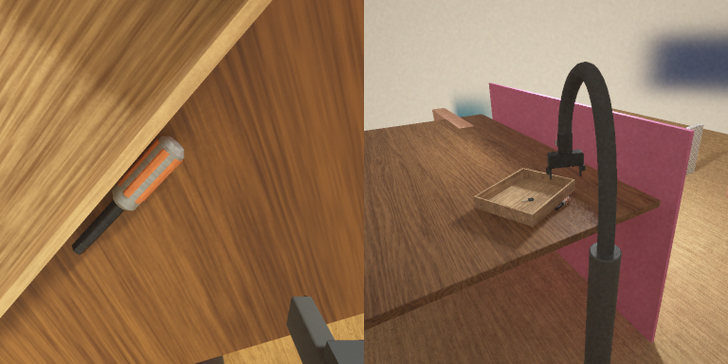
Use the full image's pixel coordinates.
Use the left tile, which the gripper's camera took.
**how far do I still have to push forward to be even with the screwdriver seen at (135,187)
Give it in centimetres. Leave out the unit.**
9.1

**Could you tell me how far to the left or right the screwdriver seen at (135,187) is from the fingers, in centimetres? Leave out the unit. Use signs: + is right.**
-0.6

